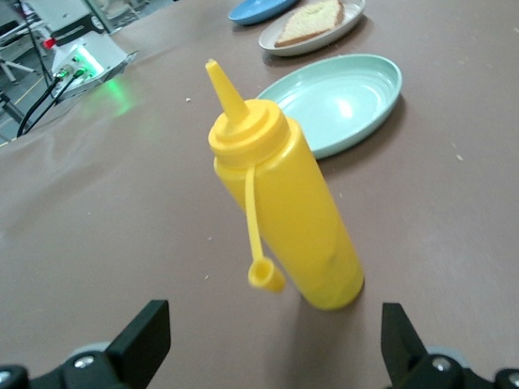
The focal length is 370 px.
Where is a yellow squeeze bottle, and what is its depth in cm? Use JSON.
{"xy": [266, 166], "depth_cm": 16.9}
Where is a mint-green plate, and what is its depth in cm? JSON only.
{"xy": [341, 97], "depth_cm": 44.8}
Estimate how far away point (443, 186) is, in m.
0.296
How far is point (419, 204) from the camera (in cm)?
29.3
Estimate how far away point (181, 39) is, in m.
1.016
